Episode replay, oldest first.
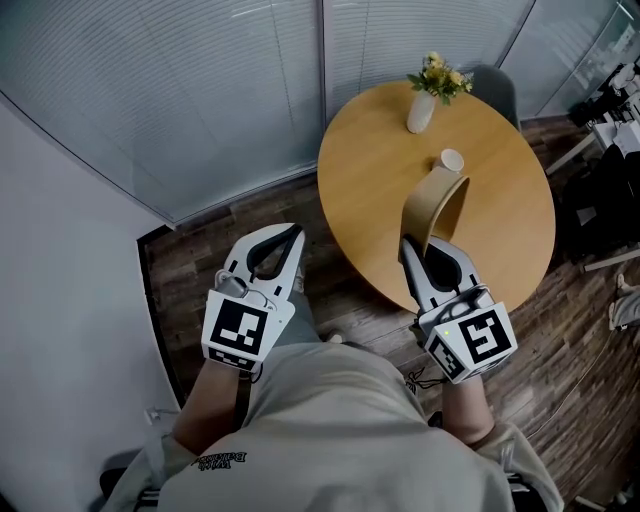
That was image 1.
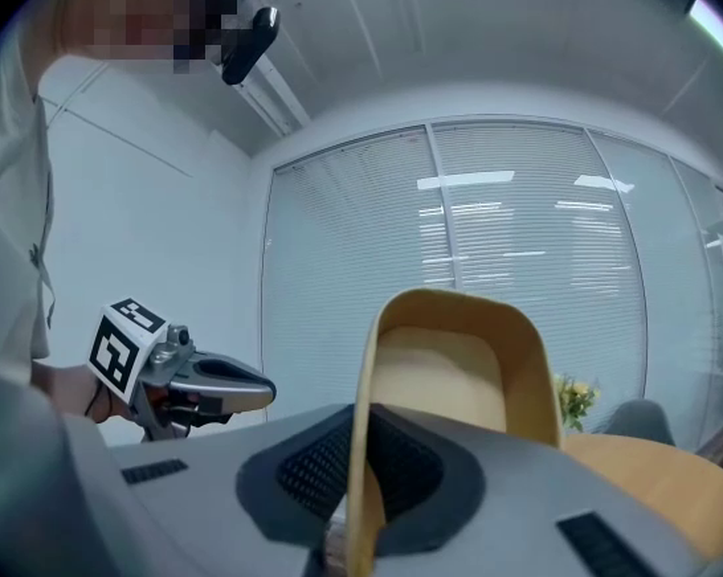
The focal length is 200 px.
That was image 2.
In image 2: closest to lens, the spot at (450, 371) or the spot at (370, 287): The spot at (450, 371)
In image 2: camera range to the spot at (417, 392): 13.1 cm
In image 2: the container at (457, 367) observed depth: 14.0 cm
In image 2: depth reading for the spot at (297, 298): 103.8 cm
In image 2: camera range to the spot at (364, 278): 95.0 cm
